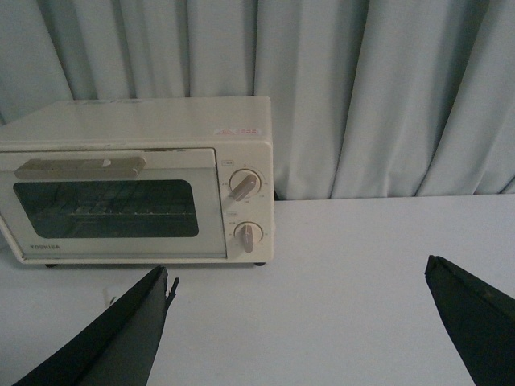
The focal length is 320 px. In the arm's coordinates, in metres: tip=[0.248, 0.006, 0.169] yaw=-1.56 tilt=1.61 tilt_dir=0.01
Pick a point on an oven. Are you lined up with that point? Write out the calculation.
Oven: pixel (137, 180)
Where the gripper would land if lowered straight down: below the image
Offset right in the image ≈ -0.154 m
Offset up in the image ≈ 0.265 m
Image right, in the arm's axes = (cos(yaw), sin(yaw)) = (cos(-1.56), sin(-1.56)) = (0.011, -1.000)
Image up, in the arm's axes = (-sin(yaw), cos(yaw)) = (1.000, 0.011)
Move = offset right × image right + offset up × image up = -0.154 × (0.011, -1.000) + 0.265 × (1.000, 0.011) = (0.263, 0.157) m
Target = tip + move = (0.248, 0.006) + (0.263, 0.157) = (0.511, 0.163) m
Length of the move = √(0.263² + 0.157²) = 0.306 m
Lined up (within 0.02 m)? 0.306 ≥ 0.02, so no
